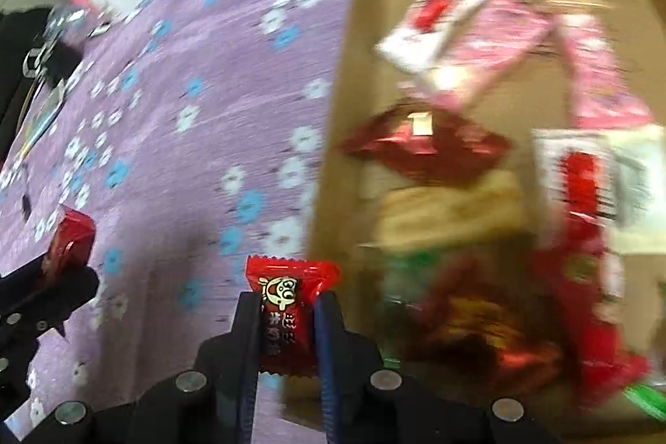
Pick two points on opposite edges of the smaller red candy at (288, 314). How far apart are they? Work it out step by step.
Real span ≈ 3.7 cm
Edge pixels: (283, 375), (293, 259)
Span in pixels = sqrt((293 - 283)^2 + (375 - 259)^2) = 116 px
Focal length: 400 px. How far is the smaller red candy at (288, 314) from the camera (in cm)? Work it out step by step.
Depth = focal length * real span / span in pixels = 400 * 3.7 / 116 = 12.8 cm
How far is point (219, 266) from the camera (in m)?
0.242
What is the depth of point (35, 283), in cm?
17.2
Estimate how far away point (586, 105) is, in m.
0.140
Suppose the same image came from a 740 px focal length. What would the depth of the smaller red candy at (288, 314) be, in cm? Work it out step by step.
Depth = focal length * real span / span in pixels = 740 * 3.7 / 116 = 23.6 cm
